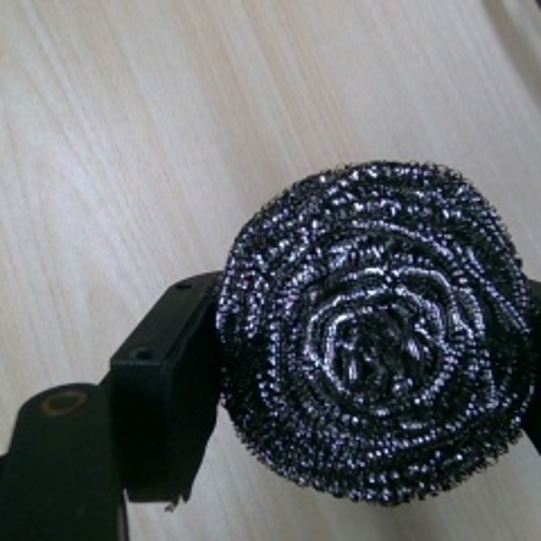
How wide is the round steel-wool scourer, so I know how far to open the claw?
0.050 m wide.
Tell me the distance from the camera to the round steel-wool scourer.
Estimated at 0.075 m.
